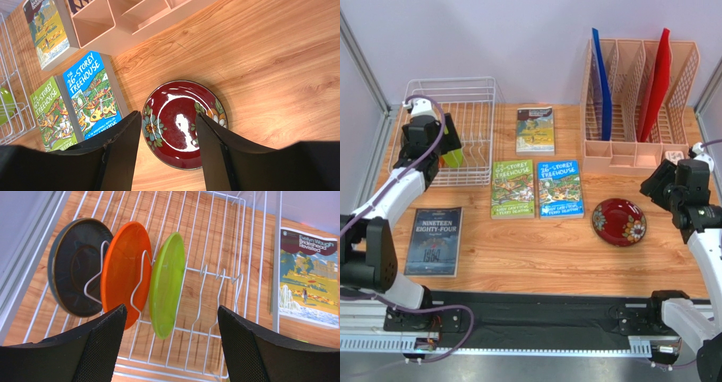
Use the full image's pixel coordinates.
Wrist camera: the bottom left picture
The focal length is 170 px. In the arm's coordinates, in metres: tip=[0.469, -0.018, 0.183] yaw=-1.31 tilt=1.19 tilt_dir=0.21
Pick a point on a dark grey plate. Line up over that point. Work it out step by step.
Dark grey plate: at (75, 266)
Spot straight below the gripper: (164, 320)
Offset right in the picture ~ -0.119 m
Offset up in the picture ~ 0.068 m
Picture right, in the arm's axes = (cos(yaw), sin(yaw)) = (cos(-1.31), sin(-1.31)) = (0.258, -0.966)
Picture up, in the arm's axes = (-sin(yaw), cos(yaw)) = (0.966, 0.258)
Move = offset right * picture right + offset up * picture up = -0.119 * (0.258, -0.966) + 0.068 * (0.966, 0.258) = (0.035, 0.132) m
New position = tip + move = (0.469, -0.018) + (0.035, 0.132) = (0.504, 0.114) m
Length of the move = sqrt(0.035**2 + 0.132**2) = 0.137 m
Lined up already (within 0.02 m)? 0.137 >= 0.02, so no
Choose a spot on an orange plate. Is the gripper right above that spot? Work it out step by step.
Orange plate: at (124, 266)
Spot straight below the gripper: (164, 320)
Offset right in the picture ~ -0.053 m
Offset up in the picture ~ 0.063 m
Picture right, in the arm's axes = (cos(yaw), sin(yaw)) = (cos(-1.31), sin(-1.31)) = (0.258, -0.966)
Picture up, in the arm's axes = (-sin(yaw), cos(yaw)) = (0.966, 0.258)
Move = offset right * picture right + offset up * picture up = -0.053 * (0.258, -0.966) + 0.063 * (0.966, 0.258) = (0.047, 0.067) m
New position = tip + move = (0.469, -0.018) + (0.047, 0.067) = (0.516, 0.049) m
Length of the move = sqrt(0.047**2 + 0.067**2) = 0.082 m
Lined up (within 0.02 m)? 0.082 >= 0.02, so no
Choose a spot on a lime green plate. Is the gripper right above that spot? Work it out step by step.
Lime green plate: at (167, 282)
Spot straight below the gripper: (164, 320)
Offset right in the picture ~ 0.003 m
Offset up in the picture ~ 0.046 m
Picture right, in the arm's axes = (cos(yaw), sin(yaw)) = (cos(-1.31), sin(-1.31)) = (0.258, -0.966)
Picture up, in the arm's axes = (-sin(yaw), cos(yaw)) = (0.966, 0.258)
Move = offset right * picture right + offset up * picture up = 0.003 * (0.258, -0.966) + 0.046 * (0.966, 0.258) = (0.045, 0.009) m
New position = tip + move = (0.469, -0.018) + (0.045, 0.009) = (0.514, -0.009) m
Length of the move = sqrt(0.045**2 + 0.009**2) = 0.046 m
Lined up (within 0.02 m)? 0.046 >= 0.02, so no
